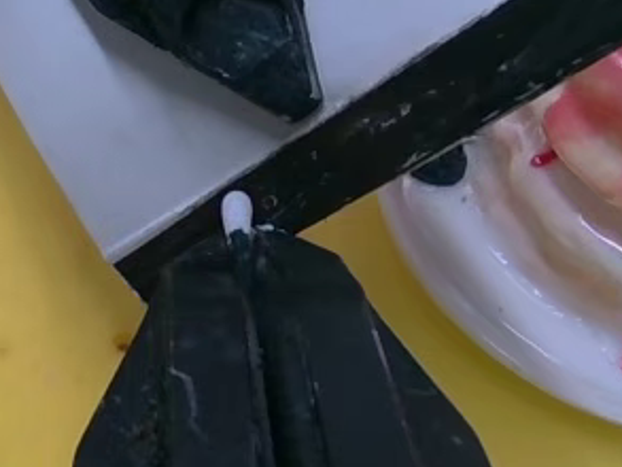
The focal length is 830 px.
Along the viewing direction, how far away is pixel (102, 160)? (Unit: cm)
11.4 cm from the camera.
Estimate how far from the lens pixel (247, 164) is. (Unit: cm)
Roughly 10.9 cm.
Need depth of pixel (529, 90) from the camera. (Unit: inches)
Estimated at 4.2 in.
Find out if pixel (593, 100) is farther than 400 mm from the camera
no
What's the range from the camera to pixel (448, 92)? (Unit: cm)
The camera is 10.5 cm from pixel (448, 92).
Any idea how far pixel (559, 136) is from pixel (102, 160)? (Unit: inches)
Close to 4.1 in.
